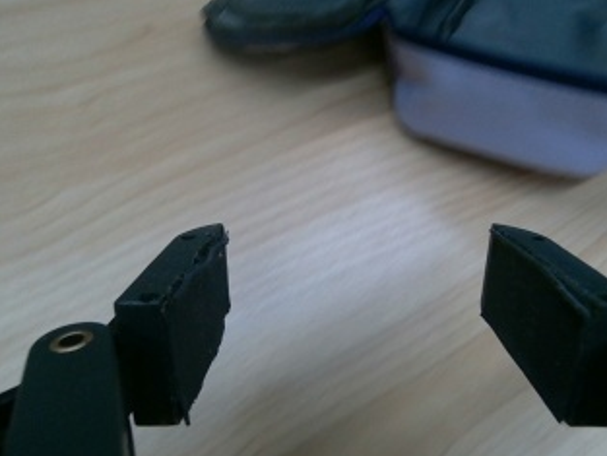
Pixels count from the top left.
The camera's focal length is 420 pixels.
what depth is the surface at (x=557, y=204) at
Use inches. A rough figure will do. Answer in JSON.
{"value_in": 7}
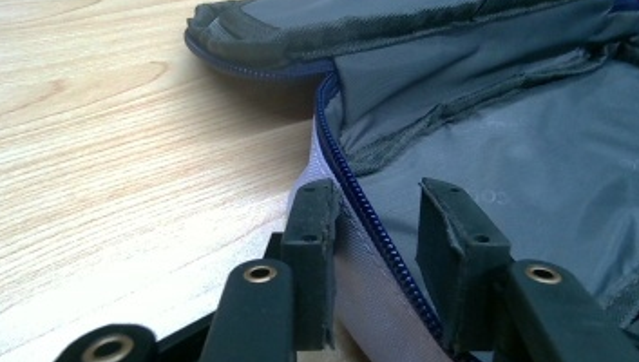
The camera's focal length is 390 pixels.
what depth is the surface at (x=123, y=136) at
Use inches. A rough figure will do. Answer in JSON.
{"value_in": 6}
